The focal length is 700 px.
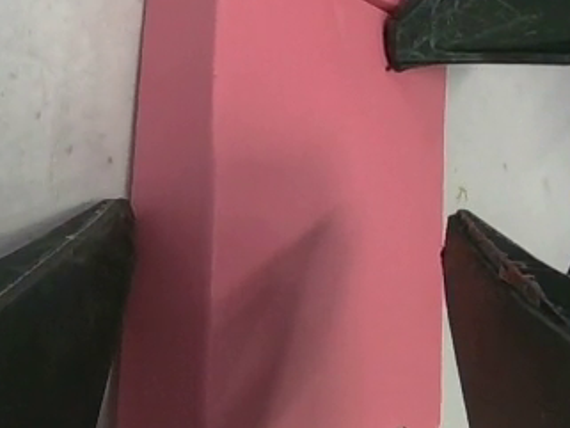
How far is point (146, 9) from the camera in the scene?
155 millimetres

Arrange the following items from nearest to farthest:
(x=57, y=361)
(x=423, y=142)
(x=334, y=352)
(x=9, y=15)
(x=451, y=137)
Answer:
(x=57, y=361)
(x=9, y=15)
(x=334, y=352)
(x=423, y=142)
(x=451, y=137)

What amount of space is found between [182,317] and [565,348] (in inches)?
3.32

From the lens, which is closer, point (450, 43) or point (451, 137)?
point (450, 43)

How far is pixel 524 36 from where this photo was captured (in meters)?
0.197

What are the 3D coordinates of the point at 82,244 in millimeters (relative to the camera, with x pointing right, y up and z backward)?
(-35, -5, -123)

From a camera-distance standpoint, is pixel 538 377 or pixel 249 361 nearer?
pixel 538 377

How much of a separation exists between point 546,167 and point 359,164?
208 mm

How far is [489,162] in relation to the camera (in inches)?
11.96

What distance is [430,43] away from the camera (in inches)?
7.48

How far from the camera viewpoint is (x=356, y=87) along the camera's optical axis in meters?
0.181

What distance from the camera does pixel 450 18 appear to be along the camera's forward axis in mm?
190

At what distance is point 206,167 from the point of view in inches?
5.60

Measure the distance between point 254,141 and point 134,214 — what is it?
30mm

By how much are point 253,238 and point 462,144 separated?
0.157 meters

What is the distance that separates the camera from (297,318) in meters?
0.164

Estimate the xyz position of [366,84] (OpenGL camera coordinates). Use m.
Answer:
(0.022, 0.035, -0.185)

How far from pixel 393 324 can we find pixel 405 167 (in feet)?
0.146

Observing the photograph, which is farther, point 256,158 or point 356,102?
point 356,102

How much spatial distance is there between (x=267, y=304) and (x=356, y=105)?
5.9 cm

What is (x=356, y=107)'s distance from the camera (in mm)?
181

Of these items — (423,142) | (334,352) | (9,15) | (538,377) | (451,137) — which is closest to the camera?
(538,377)

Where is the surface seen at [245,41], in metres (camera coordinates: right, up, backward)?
(-0.008, 0.037, -0.148)
